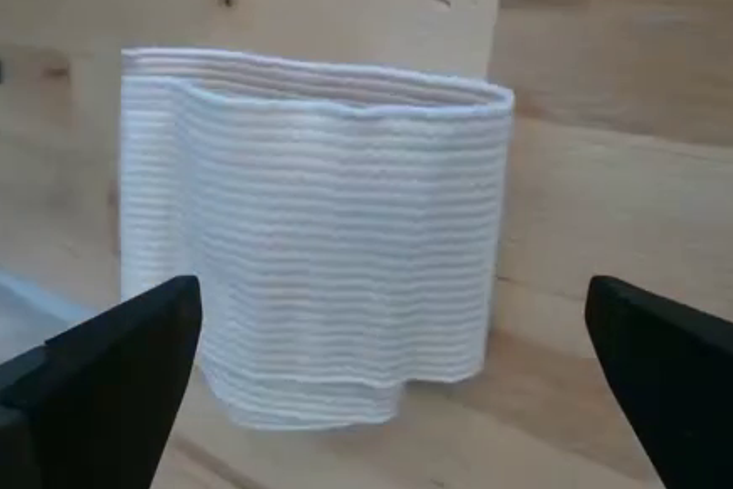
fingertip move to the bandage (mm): left 18, then up 5, then forward 24
